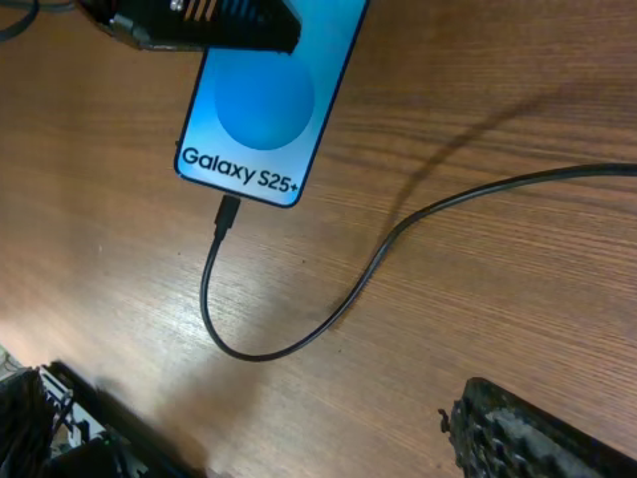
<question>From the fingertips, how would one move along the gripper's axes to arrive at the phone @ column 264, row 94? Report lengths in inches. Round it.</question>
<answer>0 right, then 2 up, then 7 forward</answer>
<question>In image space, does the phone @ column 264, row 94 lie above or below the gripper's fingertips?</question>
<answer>above</answer>
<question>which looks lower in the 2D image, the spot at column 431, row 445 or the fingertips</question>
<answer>the spot at column 431, row 445</answer>
